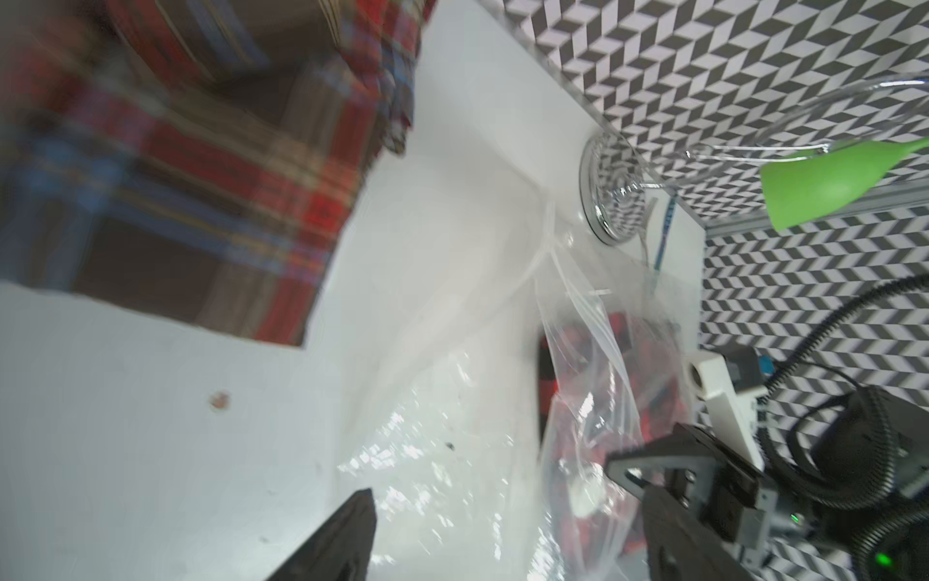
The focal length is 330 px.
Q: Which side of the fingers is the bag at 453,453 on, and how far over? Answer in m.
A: left: 0.019 metres
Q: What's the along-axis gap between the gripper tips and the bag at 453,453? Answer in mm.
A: around 161 millimetres
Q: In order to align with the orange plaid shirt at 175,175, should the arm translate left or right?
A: left
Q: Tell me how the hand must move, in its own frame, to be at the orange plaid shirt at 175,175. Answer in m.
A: left: 0.168 metres; up: 0.062 metres; forward: 0.130 metres
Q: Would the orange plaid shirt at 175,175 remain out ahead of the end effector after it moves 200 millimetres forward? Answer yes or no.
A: no
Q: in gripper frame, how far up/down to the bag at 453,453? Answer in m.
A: down: 0.190 metres
